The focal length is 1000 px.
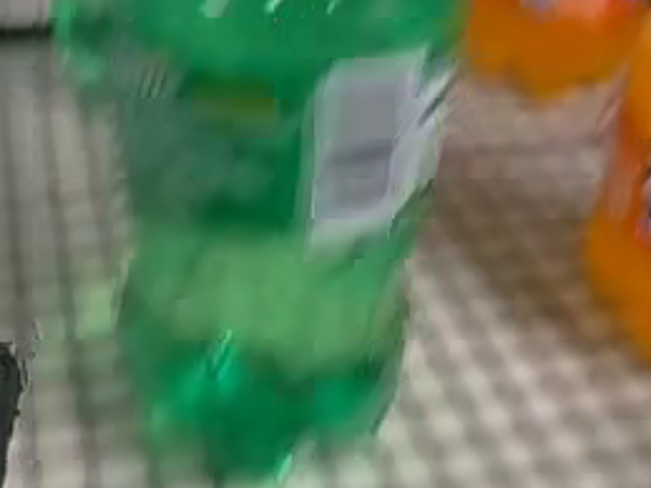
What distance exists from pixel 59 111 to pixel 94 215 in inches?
2.34

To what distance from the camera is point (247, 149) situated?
156mm

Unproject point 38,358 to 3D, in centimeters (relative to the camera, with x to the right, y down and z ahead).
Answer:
(-6.8, 2.7, 23.3)

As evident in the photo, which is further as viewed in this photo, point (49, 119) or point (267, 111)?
point (49, 119)

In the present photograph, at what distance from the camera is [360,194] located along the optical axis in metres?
0.164

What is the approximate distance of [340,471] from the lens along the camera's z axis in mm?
213

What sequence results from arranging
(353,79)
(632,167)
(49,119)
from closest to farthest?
(353,79) < (632,167) < (49,119)

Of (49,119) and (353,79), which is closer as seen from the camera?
(353,79)

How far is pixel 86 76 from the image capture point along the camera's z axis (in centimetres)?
31.9

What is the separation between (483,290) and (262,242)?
0.113 metres

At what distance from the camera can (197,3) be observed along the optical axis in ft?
0.487

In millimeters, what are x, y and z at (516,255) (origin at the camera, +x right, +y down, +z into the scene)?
(53, 3, 278)

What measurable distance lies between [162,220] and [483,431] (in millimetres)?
96

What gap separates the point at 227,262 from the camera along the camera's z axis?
0.172 meters

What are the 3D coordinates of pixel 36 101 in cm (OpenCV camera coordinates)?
(-9.6, -4.7, 32.6)

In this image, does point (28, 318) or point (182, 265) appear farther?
point (28, 318)

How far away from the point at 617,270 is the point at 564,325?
2.5cm

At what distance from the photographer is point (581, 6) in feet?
1.035

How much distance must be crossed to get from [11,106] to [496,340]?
17.7 centimetres

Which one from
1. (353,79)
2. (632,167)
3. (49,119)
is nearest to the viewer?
(353,79)

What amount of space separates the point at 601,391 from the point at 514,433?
0.028 meters

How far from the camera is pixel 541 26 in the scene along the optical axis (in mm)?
325

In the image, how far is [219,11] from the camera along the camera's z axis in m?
0.148
